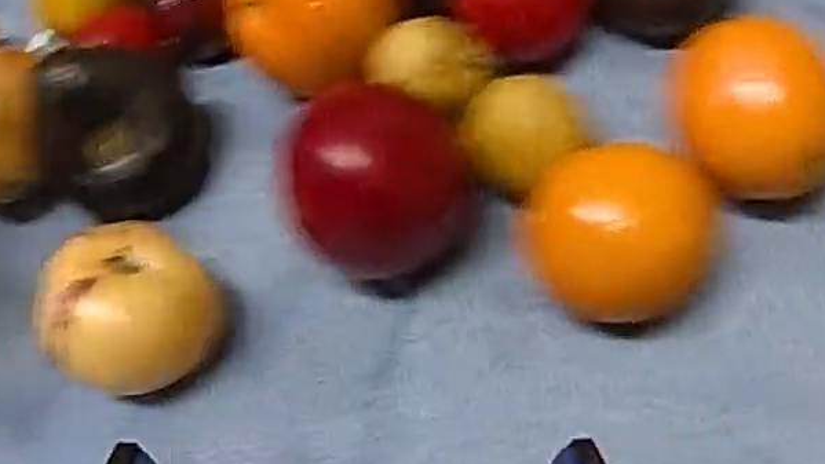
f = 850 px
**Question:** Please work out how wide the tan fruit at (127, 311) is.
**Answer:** 3.9 centimeters

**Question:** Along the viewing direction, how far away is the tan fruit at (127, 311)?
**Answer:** 16.6 centimeters

